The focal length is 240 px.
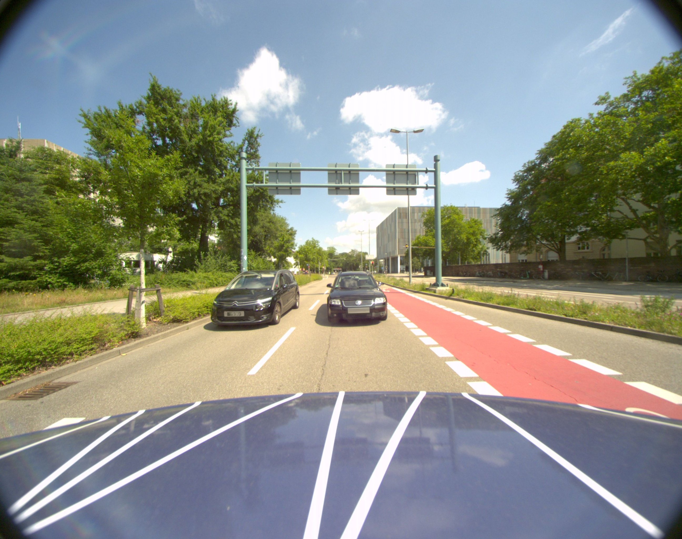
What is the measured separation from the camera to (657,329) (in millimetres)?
4884

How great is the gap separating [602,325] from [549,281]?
26489 mm

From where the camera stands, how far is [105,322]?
5593 millimetres

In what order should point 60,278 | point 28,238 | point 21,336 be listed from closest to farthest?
point 21,336 < point 28,238 < point 60,278

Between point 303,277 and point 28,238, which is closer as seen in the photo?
point 28,238

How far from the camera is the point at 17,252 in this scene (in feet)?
37.4

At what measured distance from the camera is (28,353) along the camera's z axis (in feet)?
12.0

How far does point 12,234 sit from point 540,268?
44.4m

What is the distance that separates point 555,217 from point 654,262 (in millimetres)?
8119

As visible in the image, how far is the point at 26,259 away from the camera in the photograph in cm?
1194

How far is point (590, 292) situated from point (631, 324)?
1605 cm

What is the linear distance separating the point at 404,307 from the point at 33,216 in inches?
753

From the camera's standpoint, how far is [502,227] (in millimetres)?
31154

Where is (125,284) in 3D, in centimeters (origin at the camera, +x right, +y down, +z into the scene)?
(-1396, 76, 1538)

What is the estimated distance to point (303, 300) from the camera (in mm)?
13488

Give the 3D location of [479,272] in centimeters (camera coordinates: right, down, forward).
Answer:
(2336, -3, 4090)

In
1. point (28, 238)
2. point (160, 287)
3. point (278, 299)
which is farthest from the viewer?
point (160, 287)

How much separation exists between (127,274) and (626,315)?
23.4m

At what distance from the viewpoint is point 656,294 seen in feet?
49.0

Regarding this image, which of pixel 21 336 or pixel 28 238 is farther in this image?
pixel 28 238

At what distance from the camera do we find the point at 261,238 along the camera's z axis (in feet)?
113

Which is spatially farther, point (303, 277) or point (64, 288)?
point (303, 277)

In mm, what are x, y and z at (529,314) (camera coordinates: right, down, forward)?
(5617, 1268, 7181)
